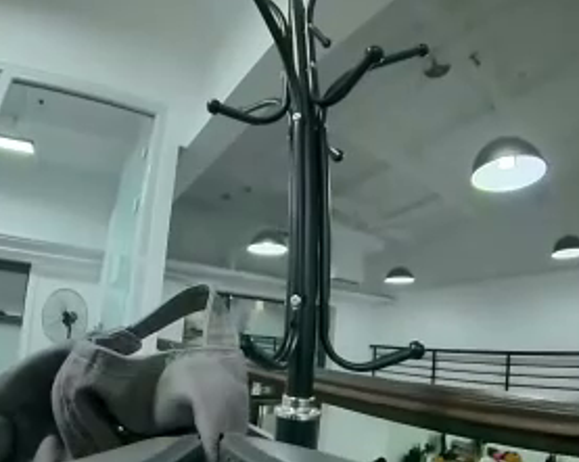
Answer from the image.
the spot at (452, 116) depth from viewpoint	121.3 inches
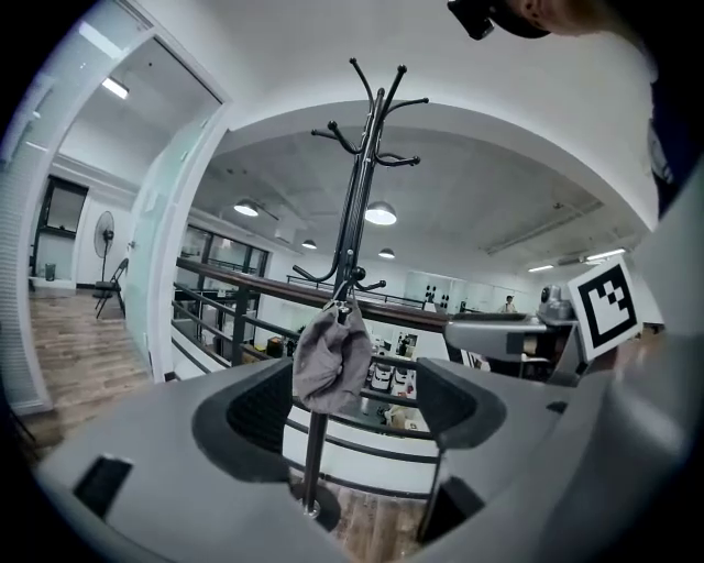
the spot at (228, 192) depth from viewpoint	137.1 inches
